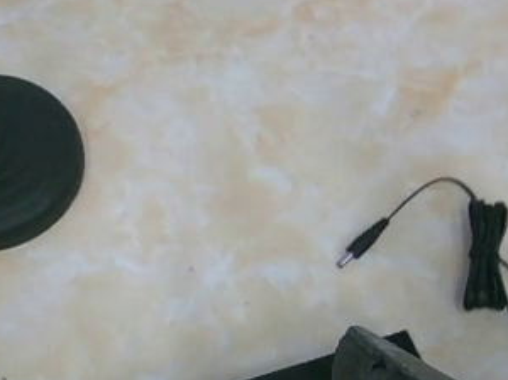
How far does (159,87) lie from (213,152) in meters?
0.056

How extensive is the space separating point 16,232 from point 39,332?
0.054 m

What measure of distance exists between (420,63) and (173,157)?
163mm

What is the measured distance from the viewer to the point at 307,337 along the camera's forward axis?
37.0cm

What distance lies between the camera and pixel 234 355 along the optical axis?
359mm

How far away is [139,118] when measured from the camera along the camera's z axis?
42.4 cm

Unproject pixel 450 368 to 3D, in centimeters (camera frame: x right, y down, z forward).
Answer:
(9.4, 8.8, 37.2)

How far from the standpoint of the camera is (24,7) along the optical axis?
0.457 metres

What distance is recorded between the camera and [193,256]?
0.384 m

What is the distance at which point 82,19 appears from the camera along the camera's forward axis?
457 millimetres

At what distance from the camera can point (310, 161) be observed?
1.390 feet

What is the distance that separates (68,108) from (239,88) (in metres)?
0.101

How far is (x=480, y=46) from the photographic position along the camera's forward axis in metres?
0.483

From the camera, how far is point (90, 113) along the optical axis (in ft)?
1.382

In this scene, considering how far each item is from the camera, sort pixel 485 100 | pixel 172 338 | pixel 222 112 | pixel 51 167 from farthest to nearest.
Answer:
pixel 485 100
pixel 222 112
pixel 51 167
pixel 172 338

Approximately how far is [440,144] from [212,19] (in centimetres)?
15.6

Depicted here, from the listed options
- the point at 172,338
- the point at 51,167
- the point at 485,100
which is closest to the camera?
the point at 172,338

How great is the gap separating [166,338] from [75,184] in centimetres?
9.8

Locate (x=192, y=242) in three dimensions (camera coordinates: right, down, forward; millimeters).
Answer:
(-34, 28, 388)

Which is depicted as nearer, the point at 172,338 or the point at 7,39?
the point at 172,338

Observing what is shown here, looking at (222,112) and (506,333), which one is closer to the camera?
(506,333)

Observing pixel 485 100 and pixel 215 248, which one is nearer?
pixel 215 248

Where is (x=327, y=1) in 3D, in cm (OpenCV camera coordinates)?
(4.3, -11.9, 48.8)
